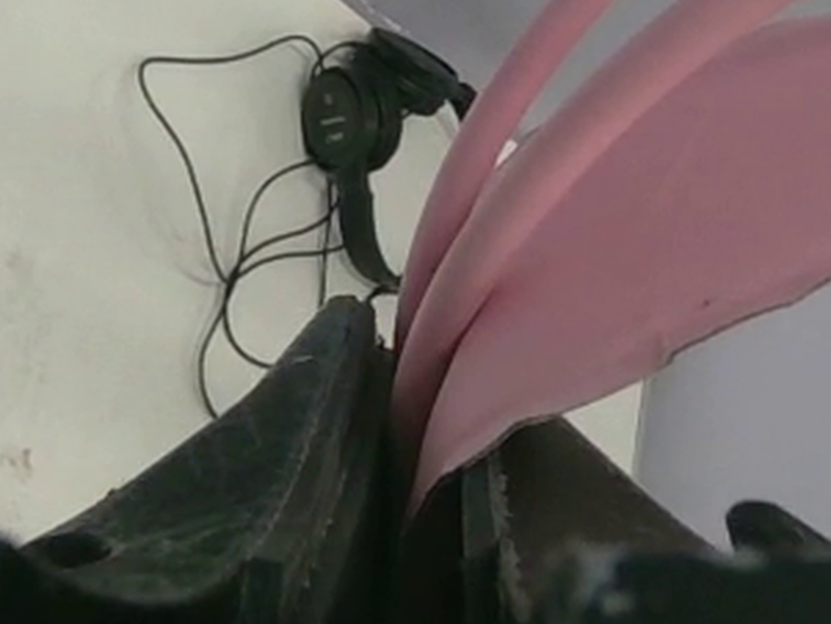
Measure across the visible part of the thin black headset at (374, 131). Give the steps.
Real size ~ 12.6 cm
Edges: (337, 221), (411, 42)
Size in the image = sqrt((411 - 337)**2 + (221 - 42)**2) = 194 px
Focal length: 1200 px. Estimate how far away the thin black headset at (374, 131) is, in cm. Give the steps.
Distance = focal length * real size / size in the image = 1200 * 12.6 / 194 = 77.9 cm
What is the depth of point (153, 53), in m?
0.68
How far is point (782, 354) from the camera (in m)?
1.09
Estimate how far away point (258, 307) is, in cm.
71.9
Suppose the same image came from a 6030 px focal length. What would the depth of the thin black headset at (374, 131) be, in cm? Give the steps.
Distance = focal length * real size / size in the image = 6030 * 12.6 / 194 = 391.6 cm
